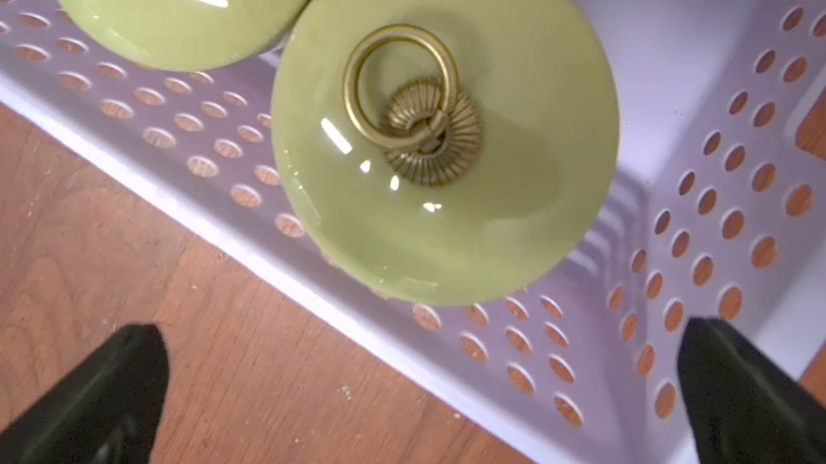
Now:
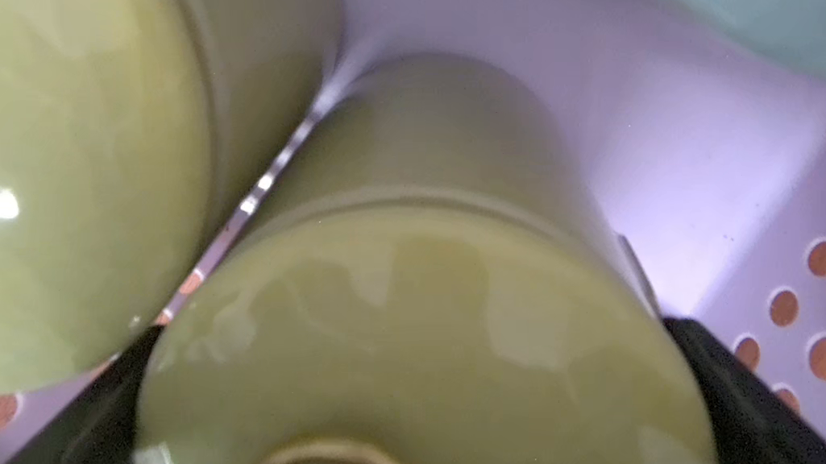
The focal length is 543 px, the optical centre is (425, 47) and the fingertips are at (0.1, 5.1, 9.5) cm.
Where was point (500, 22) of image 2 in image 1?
out of view
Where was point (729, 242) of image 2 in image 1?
[679, 116]
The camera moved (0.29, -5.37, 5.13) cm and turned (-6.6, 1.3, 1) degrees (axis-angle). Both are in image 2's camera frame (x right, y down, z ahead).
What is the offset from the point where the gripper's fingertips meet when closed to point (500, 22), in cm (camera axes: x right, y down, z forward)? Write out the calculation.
Match in image 1: out of view, so can't triangulate
Estimated depth ≈ 14.2 cm
Right of the camera = (x - centre x) * depth / focal length = (500 - 425) * 14.2 / 543 = 2.0 cm
Down from the camera = (y - centre y) * depth / focal length = (22 - 47) * 14.2 / 543 = -0.7 cm
From the fingertips = (right, down, depth) - fingertips = (2.0, -0.7, 14.2) - (0.1, 5.1, 9.5) = (1.9, -5.8, 4.7) cm
Between the fingers? no
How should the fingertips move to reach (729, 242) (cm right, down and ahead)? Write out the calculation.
Match in image 1: (679, 116)
Lens distortion: small
Without the rotation = (679, 116) rotated by (6.6, -1.3, -1) degrees = (663, 48)
Parallax in y = 48 - 242 = -194 px
Pixels from centre = 48 - 47 = 1 px
Depth = (focal length * move down - pixels from centre * move ahead) / parallax = (543 * (-5.37) - 1 * 5.13) / (-194) = (-2915.91 - 5.13) / (-194) = -2921.04 / (-194) = 15.1 cm
Right of the camera ≈ 8.5 cm
Down from the camera ≈ 5.1 cm
From the fingertips = (right, down, depth) - fingertips = (8.5, 5.1, 15.1) - (0.1, 5.1, 9.5) = (8.4, 0.0, 5.6) cm
Between the fingers? no
